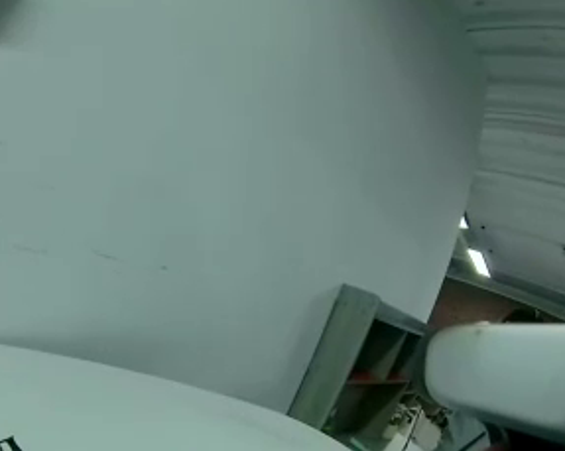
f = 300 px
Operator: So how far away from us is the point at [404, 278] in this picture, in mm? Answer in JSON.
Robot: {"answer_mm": 1207}
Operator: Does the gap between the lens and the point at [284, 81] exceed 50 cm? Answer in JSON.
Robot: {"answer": true}
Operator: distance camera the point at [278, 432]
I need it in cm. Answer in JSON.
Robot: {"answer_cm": 38.8}
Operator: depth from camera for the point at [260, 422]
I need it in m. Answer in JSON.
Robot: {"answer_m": 0.399}
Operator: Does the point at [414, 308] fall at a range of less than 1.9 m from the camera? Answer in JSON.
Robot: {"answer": true}
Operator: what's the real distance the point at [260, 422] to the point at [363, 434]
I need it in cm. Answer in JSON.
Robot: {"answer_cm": 108.6}
